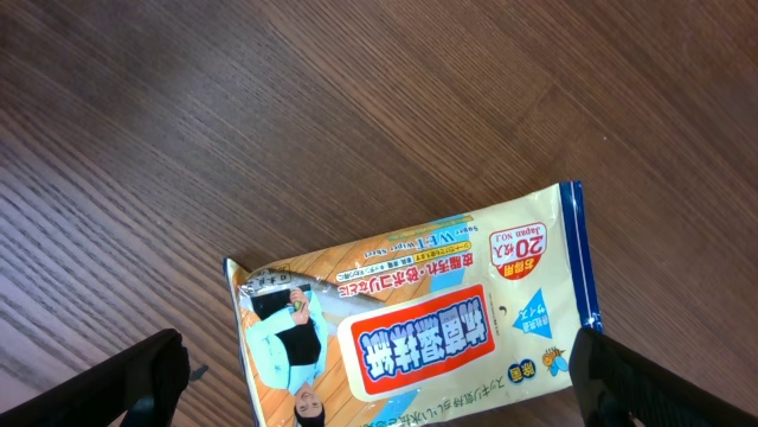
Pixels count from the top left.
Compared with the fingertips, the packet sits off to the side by 1.7 cm right.
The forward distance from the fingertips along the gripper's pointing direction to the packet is 9.4 cm.
